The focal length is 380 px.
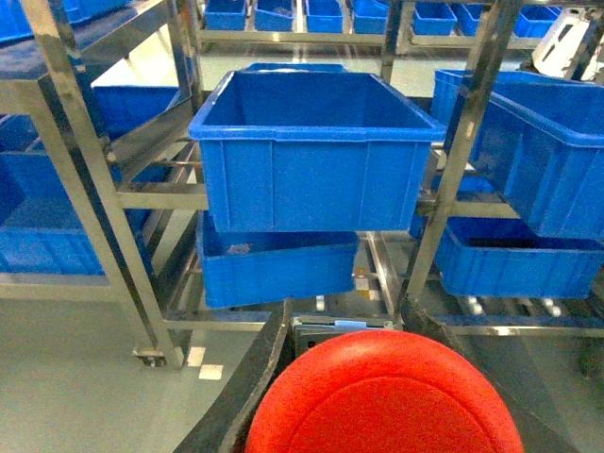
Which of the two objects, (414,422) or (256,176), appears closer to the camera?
(414,422)

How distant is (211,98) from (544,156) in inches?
21.52

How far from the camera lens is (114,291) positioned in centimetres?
90.8

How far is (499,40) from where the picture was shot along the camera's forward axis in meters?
0.562

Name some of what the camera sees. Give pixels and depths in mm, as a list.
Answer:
- red button (387, 406): 58 mm

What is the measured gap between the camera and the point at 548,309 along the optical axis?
3.627 ft

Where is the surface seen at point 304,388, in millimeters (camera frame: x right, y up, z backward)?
(-1, -25, -61)

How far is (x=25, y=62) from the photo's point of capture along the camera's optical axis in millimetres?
662

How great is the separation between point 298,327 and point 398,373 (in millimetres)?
59

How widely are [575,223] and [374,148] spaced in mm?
361

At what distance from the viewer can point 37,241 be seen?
87.9 centimetres

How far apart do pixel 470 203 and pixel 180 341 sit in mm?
995

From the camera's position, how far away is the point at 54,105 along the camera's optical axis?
2.096 feet

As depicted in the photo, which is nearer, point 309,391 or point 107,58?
point 309,391

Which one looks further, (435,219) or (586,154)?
(435,219)

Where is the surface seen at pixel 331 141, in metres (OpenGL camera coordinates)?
(0.029, 0.127, -0.510)

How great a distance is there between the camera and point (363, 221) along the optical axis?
23.83 inches

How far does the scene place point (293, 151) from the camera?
1.719ft
